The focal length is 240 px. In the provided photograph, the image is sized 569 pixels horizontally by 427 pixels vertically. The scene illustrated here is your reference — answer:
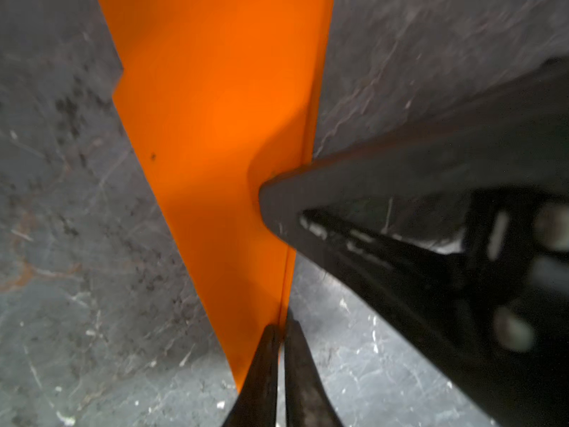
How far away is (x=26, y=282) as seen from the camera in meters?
0.083

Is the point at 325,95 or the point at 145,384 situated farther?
the point at 145,384

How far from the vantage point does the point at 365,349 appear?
0.106 metres

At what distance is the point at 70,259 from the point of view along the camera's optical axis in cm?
8.2

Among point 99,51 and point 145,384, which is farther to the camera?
point 145,384

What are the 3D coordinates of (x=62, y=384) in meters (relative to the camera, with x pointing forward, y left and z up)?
(0.094, 0.086, -0.061)

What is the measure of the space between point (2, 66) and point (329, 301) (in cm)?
12.8

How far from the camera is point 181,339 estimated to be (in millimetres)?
95

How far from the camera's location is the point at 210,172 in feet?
0.262

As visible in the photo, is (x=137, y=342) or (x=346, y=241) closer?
(x=346, y=241)

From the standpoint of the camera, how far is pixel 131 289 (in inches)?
3.45

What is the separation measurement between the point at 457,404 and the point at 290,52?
163mm

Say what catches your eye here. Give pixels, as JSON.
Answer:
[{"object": "paper plane", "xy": [217, 148]}]

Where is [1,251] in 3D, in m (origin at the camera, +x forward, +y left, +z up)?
(0.079, 0.095, -0.012)

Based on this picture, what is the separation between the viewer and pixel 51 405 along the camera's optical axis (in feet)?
0.315

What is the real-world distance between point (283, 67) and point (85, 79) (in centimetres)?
6.0

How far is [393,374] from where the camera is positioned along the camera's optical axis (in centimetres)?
11.1

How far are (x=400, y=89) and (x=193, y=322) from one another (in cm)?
10.9
